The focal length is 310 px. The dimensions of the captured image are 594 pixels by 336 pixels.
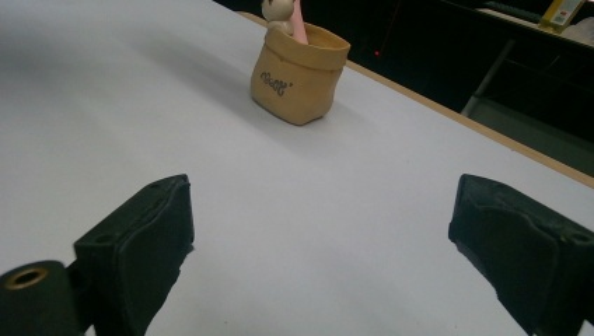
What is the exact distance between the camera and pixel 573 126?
1341 mm

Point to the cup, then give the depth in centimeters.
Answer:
(297,73), 26.6 centimeters

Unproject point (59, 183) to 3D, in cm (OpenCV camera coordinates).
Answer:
(-14.2, 0.9, 18.1)

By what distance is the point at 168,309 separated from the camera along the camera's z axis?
0.139m

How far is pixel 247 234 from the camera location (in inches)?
7.17

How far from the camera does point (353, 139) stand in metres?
0.301

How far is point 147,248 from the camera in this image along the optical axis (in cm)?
6.7

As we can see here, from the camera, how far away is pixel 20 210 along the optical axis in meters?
0.161

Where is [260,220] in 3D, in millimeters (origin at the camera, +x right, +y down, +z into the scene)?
(-23, 33, 193)

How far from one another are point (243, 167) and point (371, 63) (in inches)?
75.41

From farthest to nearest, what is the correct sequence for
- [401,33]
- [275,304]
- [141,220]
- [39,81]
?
[401,33]
[39,81]
[275,304]
[141,220]

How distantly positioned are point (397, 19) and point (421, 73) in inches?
14.18

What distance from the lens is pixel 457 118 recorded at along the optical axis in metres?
0.464

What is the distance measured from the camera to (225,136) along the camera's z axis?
10.06 inches

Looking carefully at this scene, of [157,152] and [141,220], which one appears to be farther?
[157,152]

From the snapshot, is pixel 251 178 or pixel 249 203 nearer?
pixel 249 203

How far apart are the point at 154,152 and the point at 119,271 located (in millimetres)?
180

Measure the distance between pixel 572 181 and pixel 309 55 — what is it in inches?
12.91
